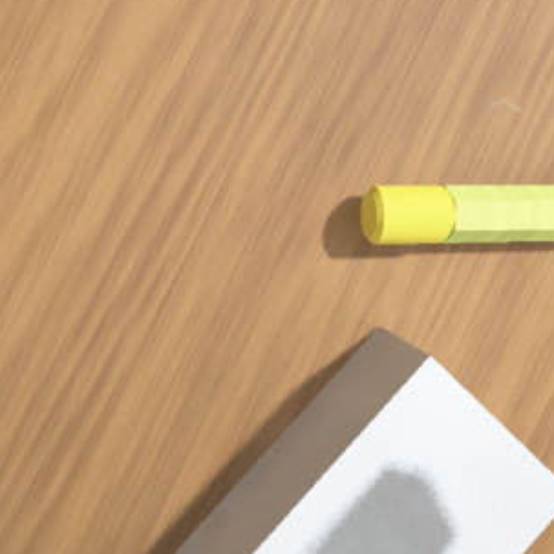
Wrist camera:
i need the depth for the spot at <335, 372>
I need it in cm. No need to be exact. 13 cm
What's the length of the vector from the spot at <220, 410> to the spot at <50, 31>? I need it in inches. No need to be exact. 3 in
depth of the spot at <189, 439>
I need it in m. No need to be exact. 0.13 m
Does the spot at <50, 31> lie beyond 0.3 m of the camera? no
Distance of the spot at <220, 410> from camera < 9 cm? no
